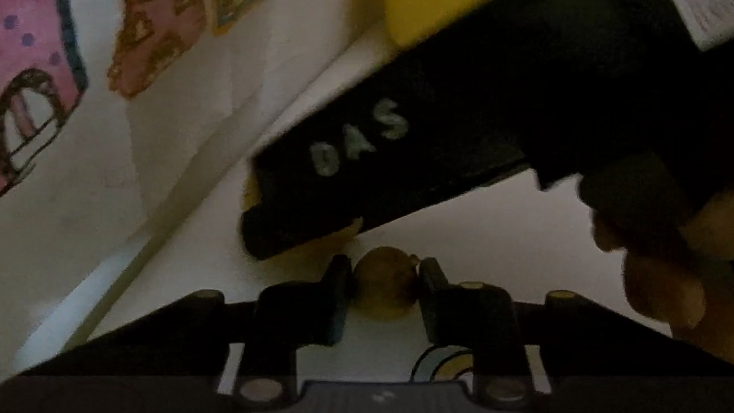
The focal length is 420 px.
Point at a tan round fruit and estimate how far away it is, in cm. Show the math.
Location: (385, 273)
Endpoints: (385, 320), (386, 246)
Size in the image = sqrt((386 - 385)^2 + (320 - 246)^2) = 74 px
Physical size: about 2.7 cm
Depth = focal length * physical size / size in the image = 420 * 2.7 / 74 = 15.3 cm
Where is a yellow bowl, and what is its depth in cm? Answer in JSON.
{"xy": [419, 3], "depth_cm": 28.8}
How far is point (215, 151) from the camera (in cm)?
19.5
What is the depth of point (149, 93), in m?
0.117
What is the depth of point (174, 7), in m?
0.115
